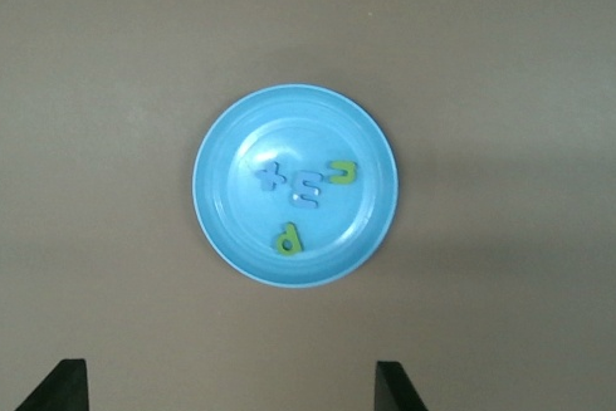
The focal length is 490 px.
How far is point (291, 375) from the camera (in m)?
0.529
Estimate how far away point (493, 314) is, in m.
0.500
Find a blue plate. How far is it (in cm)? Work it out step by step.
Location: (296, 172)
Edge pixels: (223, 113), (368, 258)
Apparent size = sqrt((368 - 223)^2 + (258 - 113)^2) = 205 px
Actual size: about 20.2 cm
Distance = focal length * actual size / apparent size = 490 * 20.2 / 205 = 48.3 cm
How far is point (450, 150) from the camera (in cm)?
48.4
